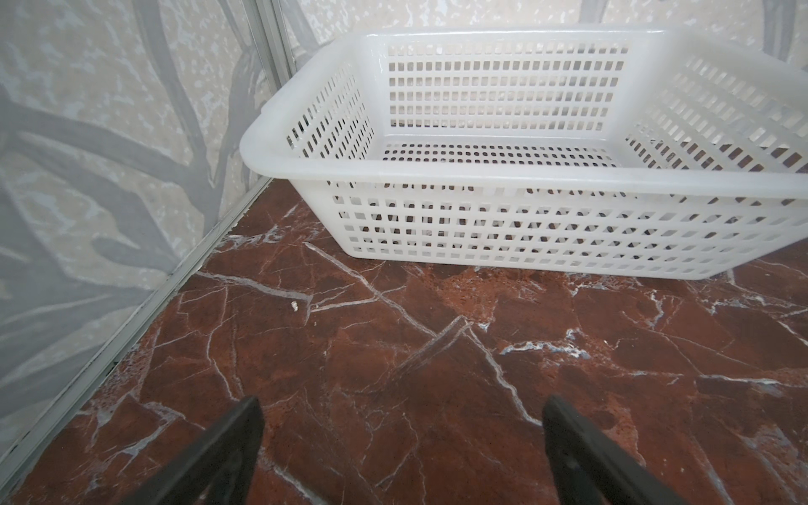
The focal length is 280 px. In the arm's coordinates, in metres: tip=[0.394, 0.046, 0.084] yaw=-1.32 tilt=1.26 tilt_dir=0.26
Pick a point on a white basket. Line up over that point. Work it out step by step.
White basket: at (556, 111)
Spot straight below the gripper: (406, 466)
Gap right in the image ~ 0.181 m
Gap up in the image ~ 0.306 m
Image right, in the arm's axes = (cos(yaw), sin(yaw)) = (cos(-1.32), sin(-1.32)) = (0.248, -0.969)
Image up, in the arm's axes = (-sin(yaw), cos(yaw)) = (0.969, 0.248)
Move = gap right * image right + gap up * image up = 0.181 * (0.248, -0.969) + 0.306 * (0.969, 0.248) = (0.341, -0.100) m
New position = tip + move = (0.394, 0.046) + (0.341, -0.100) = (0.735, -0.054) m
Length of the move = sqrt(0.341**2 + (-0.100)**2) = 0.355 m
Lined up already (within 0.02 m)? 0.355 >= 0.02, so no
